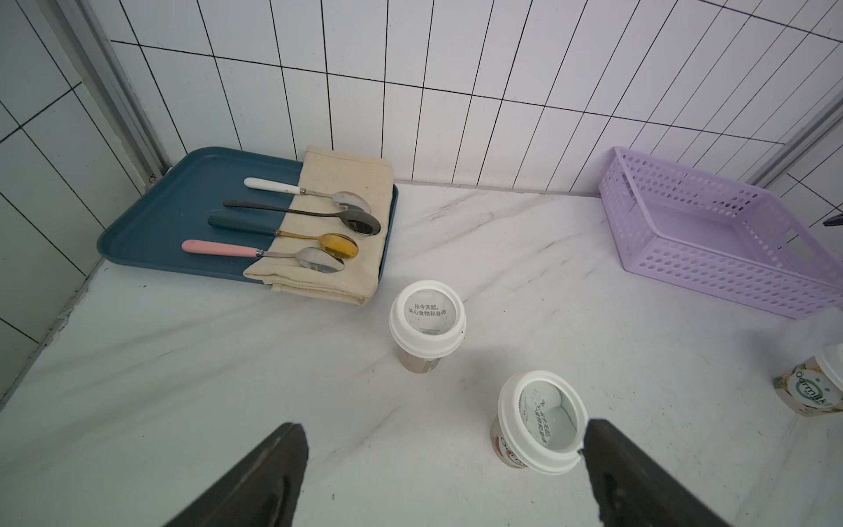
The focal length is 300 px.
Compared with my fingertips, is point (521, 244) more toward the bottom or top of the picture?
Point (521, 244) is closer to the top edge than the fingertips.

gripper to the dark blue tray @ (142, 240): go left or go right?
For the dark blue tray @ (142, 240), it's left.

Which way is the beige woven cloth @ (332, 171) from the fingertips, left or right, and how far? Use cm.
15.5cm to the left, roughly.

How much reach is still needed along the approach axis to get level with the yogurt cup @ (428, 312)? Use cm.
Looks like 16.9cm.

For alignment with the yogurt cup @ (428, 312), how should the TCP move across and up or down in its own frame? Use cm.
Move 0.5cm to the left and 7.6cm down.

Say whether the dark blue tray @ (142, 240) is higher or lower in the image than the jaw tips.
In the image, the dark blue tray @ (142, 240) appears higher than the jaw tips.

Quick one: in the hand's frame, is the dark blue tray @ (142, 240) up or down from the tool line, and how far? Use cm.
Move the gripper 4.3cm down.

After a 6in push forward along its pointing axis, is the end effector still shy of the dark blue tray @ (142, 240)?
yes

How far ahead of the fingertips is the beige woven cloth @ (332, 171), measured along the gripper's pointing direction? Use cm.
39.8cm or so.

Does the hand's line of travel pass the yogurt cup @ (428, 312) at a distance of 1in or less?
no

